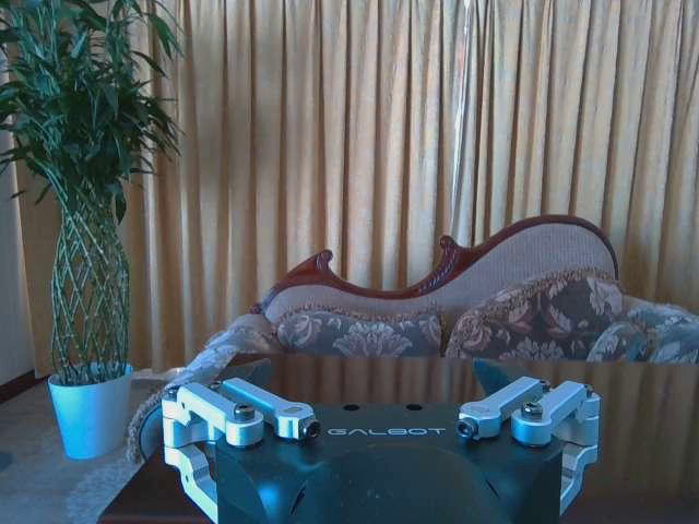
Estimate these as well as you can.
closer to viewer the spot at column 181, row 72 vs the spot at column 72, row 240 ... the spot at column 72, row 240
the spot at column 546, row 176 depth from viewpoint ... 2.51 meters
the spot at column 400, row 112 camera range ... 2.41 meters
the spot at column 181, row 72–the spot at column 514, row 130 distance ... 1.91 meters
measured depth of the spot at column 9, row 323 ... 2.42 meters
